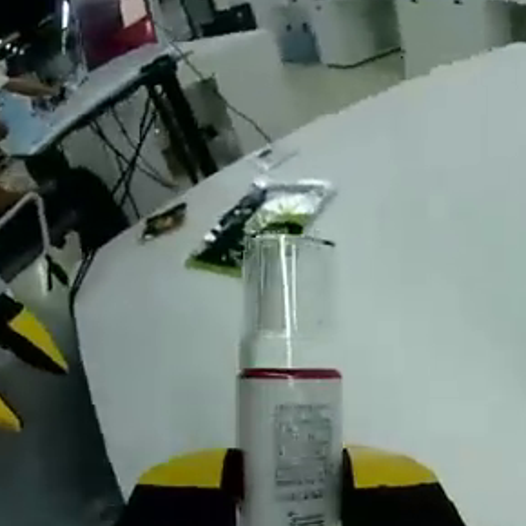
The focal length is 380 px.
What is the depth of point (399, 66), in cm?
299.3
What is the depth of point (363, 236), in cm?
34.2
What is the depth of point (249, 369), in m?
0.10
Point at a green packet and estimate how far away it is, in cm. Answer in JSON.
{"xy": [274, 205], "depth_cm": 41.6}
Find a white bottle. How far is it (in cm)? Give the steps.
Position in the image: (291, 387)
Edges: (238, 428), (340, 428)
Apparent size = 340 − 238 = 102 px
Real size ≈ 2.8 cm
Distance from the camera = focal length × real size / apparent size = 380 × 2.8 / 102 = 10.4 cm
